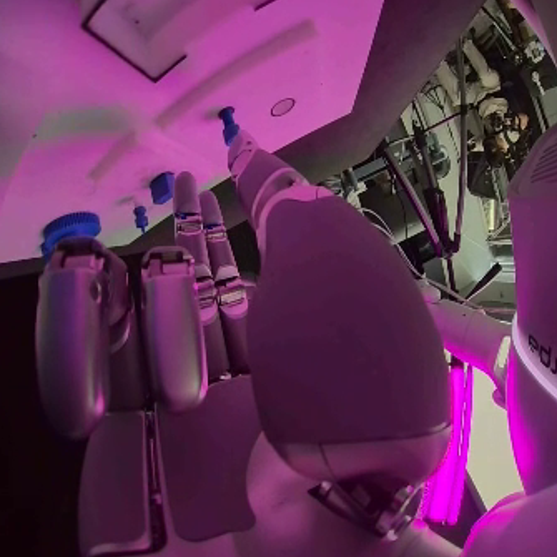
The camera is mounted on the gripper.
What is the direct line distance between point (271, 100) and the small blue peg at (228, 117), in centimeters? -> ~3.7 cm
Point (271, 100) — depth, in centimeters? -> 14.6 cm.
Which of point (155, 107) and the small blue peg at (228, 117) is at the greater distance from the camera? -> It would be the small blue peg at (228, 117).
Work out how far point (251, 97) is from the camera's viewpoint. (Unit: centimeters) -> Around 13.3 cm.
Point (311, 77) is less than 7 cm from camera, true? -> no
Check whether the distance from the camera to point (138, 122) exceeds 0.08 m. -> yes
